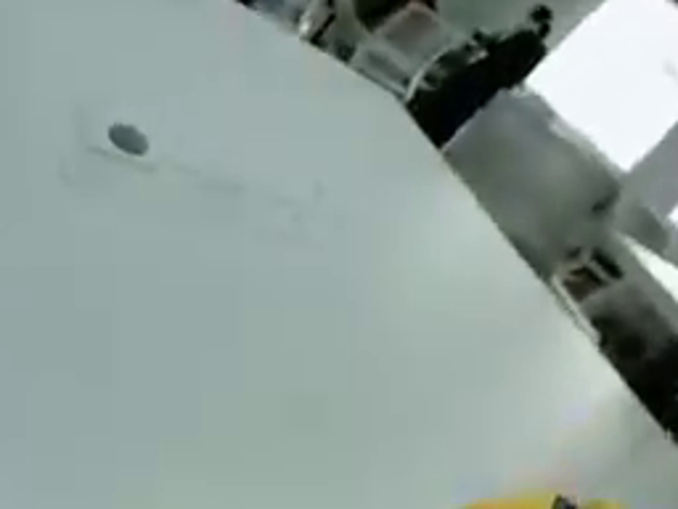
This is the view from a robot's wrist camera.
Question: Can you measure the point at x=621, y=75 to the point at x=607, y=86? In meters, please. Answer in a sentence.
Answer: distance from the point at x=621, y=75 to the point at x=607, y=86 is roughly 0.16 m

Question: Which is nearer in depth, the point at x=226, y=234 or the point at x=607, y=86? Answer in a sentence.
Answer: Out of the point at x=226, y=234 and the point at x=607, y=86, closest to the camera is the point at x=226, y=234.

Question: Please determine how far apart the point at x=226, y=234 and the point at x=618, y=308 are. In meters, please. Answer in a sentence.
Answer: The point at x=226, y=234 and the point at x=618, y=308 sit about 1.89 m from each other.

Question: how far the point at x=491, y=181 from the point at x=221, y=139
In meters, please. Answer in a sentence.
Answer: The point at x=491, y=181 and the point at x=221, y=139 sit about 1.03 m from each other.

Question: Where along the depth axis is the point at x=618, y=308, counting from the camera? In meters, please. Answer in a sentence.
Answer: Measured from the camera, the point at x=618, y=308 is 1.94 m away.

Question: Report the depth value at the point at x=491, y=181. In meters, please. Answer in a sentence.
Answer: Seen from the camera, the point at x=491, y=181 lies at a depth of 1.44 m.

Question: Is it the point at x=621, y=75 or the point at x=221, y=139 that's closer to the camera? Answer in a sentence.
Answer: When the point at x=621, y=75 and the point at x=221, y=139 are compared by distance to the camera, the closer is the point at x=221, y=139.

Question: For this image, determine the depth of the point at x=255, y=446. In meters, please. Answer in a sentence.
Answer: The picture puts the point at x=255, y=446 at a depth of 0.31 m.

